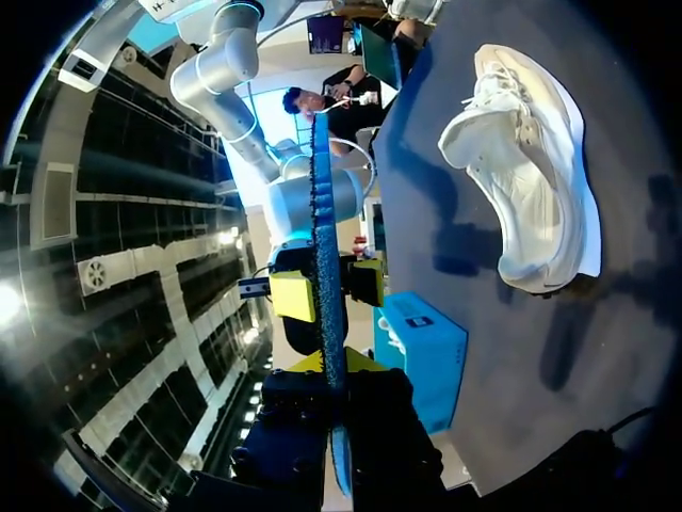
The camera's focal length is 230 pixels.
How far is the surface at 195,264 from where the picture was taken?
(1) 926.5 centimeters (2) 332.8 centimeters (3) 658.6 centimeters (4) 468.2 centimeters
(4)

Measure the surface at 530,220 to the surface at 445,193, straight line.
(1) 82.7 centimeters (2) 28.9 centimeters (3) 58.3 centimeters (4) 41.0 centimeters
(2)

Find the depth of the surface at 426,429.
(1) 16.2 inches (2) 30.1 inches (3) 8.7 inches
(1)

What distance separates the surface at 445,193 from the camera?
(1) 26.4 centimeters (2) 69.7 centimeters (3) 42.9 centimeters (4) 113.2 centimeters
(3)

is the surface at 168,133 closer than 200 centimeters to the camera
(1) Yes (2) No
(2)

